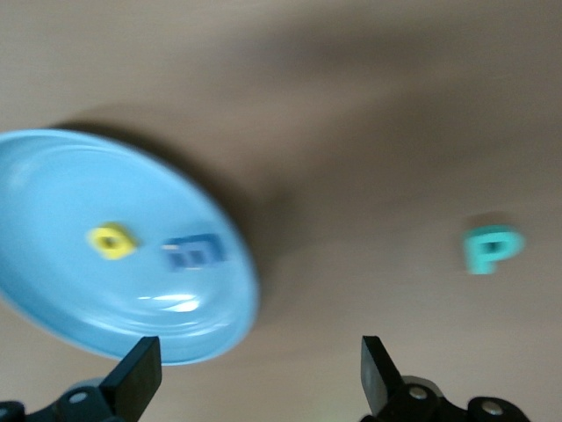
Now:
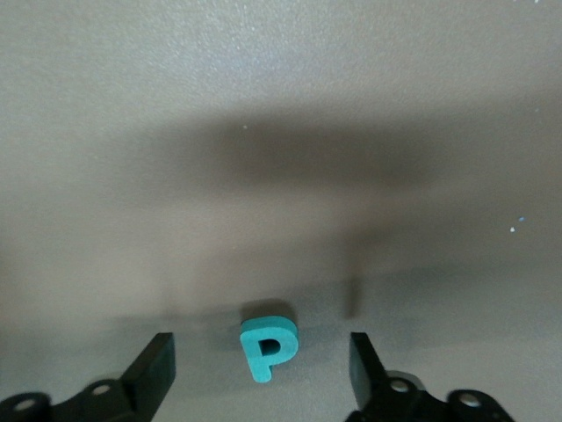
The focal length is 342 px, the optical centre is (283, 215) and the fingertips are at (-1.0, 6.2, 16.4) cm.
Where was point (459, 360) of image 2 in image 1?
out of view
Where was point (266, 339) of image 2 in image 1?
[489, 242]
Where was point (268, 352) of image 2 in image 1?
[491, 251]
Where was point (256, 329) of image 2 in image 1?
[480, 235]
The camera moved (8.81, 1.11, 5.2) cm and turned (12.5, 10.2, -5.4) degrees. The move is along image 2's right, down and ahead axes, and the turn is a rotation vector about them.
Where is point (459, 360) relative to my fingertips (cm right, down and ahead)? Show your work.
In image 1: out of view, so can't triangulate
Depth ≈ 16.3 cm
Right of the camera = (x − centre x) × depth ÷ focal length = (459 − 283) × 16.3 ÷ 342 = 8.4 cm
Down from the camera = (y − centre y) × depth ÷ focal length = (360 − 215) × 16.3 ÷ 342 = 6.9 cm
Offset = (right, down, depth) − fingertips = (8.4, 6.9, 16.3) − (-1.0, 6.2, 16.4) = (9.4, 0.7, -0.1) cm
Between the fingers? no
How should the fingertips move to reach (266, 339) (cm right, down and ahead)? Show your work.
In image 1: (489, 242)
Lens distortion: small
With the camera's turn undone = (489, 242) rotated by (-12.5, -10.2, 5.4) degrees = (414, 330)
Disparity in x = 414 − 266 = 148 px
Pixels from centre = 414 − 283 = 131 px
Depth = (focal length × move right − pixels from centre × move ahead) ÷ disparity = (342 × 8.81 − 131 × 5.2) ÷ 148 = (3013.02 − 681.2) ÷ 148 = 2331.82 ÷ 148 = 15.8 cm
Right of the camera = (x − centre x) × depth ÷ focal length = (266 − 283) × 15.8 ÷ 342 = -0.8 cm
Down from the camera = (y − centre y) × depth ÷ focal length = (339 − 215) × 15.8 ÷ 342 = 5.7 cm
Offset = (right, down, depth) − fingertips = (-0.8, 5.7, 15.8) − (-1.0, 6.2, 16.4) = (0.2, -0.5, -0.6) cm
Between the fingers? yes
